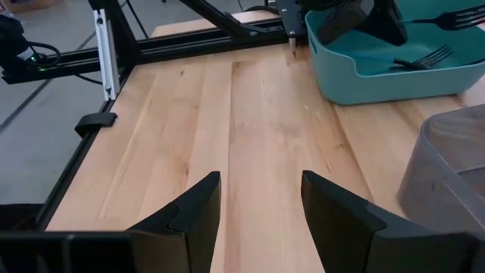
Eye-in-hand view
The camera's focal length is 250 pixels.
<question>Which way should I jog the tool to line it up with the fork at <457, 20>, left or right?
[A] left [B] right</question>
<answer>B</answer>
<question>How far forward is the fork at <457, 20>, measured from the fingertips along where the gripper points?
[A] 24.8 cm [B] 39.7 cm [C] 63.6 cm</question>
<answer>A</answer>
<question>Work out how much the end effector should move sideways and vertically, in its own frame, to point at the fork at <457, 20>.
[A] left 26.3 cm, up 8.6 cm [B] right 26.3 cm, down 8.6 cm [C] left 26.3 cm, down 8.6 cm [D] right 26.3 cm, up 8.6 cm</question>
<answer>D</answer>
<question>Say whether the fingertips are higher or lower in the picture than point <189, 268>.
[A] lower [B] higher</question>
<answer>B</answer>
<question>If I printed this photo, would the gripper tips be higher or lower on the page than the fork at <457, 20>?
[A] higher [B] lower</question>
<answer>B</answer>
